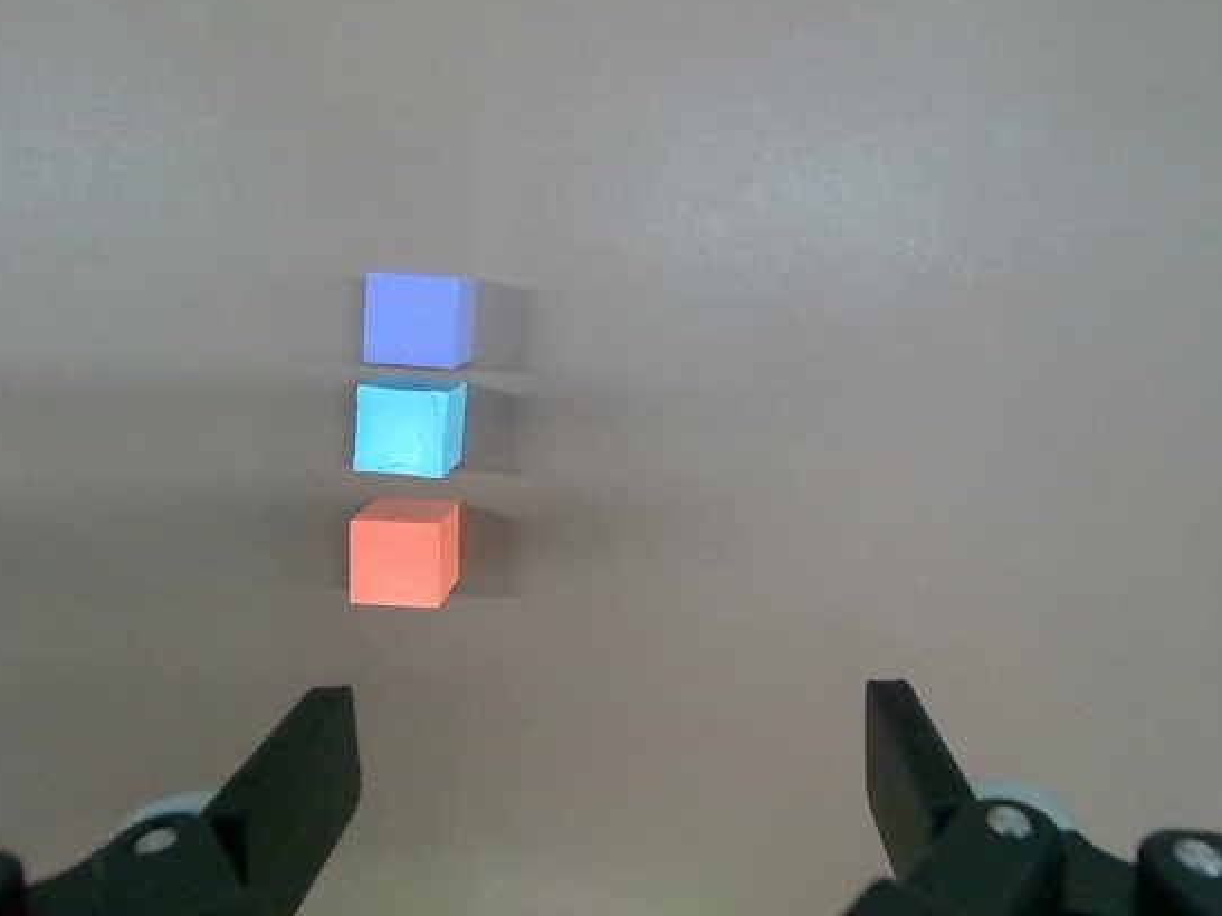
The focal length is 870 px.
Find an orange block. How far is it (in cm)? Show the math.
Location: (403, 537)
Edge pixels: (403, 606), (406, 499)
Span in the image = sqrt((406 - 403)^2 + (606 - 499)^2) = 107 px
Physical span ≈ 7.5 cm
Distance = focal length * physical span / span in the image = 870 * 7.5 / 107 = 61.0 cm
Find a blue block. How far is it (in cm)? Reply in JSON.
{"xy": [407, 418], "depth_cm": 57.4}
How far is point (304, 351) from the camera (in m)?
0.628
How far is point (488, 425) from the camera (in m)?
0.637
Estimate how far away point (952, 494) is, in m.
0.645
